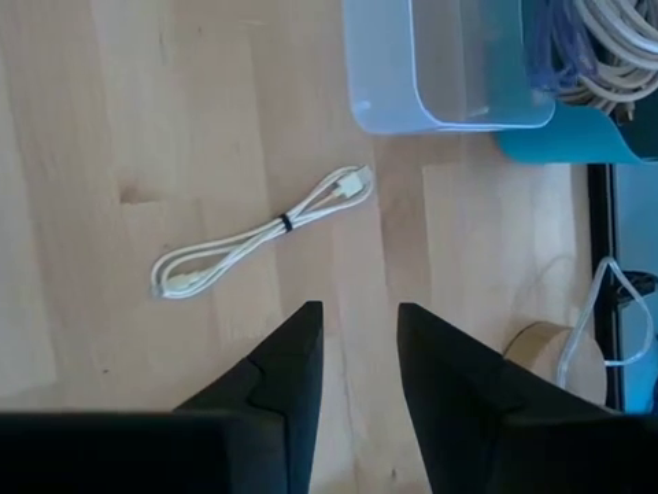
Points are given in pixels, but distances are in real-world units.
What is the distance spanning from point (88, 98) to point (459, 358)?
0.854 feet

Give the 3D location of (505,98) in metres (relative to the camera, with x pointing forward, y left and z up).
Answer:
(0.374, -0.148, 0.125)

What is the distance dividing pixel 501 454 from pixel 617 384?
544 millimetres

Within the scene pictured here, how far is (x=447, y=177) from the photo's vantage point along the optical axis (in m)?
0.392

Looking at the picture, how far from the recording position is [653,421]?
0.040 meters

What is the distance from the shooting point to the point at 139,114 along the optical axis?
0.266 m

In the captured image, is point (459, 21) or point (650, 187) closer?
point (459, 21)

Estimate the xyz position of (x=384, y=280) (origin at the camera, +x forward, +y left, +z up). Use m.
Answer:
(0.362, -0.045, -0.027)

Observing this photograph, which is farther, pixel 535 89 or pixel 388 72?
pixel 535 89

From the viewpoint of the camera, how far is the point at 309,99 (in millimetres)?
322

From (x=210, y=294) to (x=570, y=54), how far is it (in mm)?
338

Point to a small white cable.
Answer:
[263, 235]

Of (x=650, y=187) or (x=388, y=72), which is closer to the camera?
(x=388, y=72)

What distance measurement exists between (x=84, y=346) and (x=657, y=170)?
2575 millimetres

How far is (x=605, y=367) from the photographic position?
46.8 centimetres

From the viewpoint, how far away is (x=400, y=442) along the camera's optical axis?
376mm

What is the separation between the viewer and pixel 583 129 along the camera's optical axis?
1.081ft

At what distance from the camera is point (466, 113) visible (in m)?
0.397
